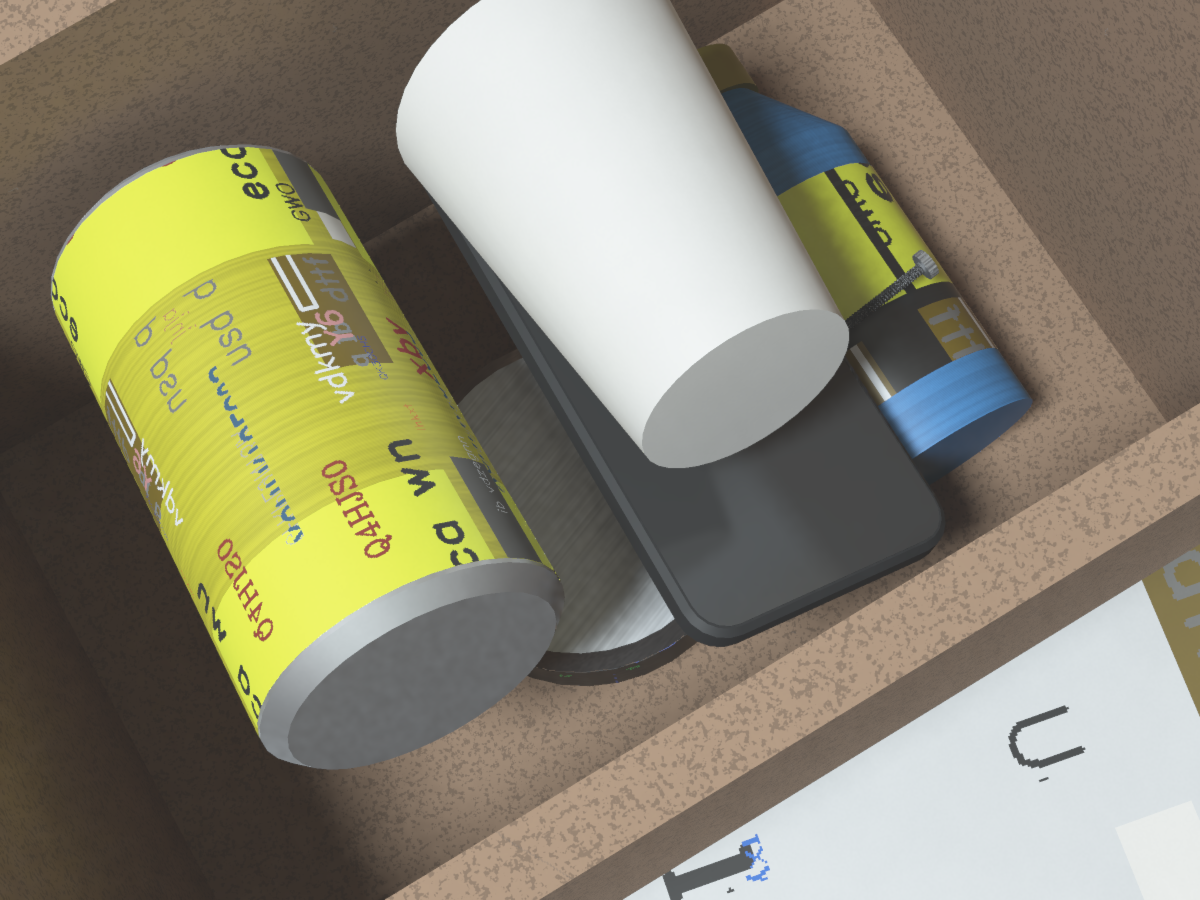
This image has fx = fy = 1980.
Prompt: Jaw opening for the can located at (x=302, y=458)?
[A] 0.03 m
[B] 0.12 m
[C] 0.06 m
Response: C

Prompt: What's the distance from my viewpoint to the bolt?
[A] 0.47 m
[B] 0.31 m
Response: A

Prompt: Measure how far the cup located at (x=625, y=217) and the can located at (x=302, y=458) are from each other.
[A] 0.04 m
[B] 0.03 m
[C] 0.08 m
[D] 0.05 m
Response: C

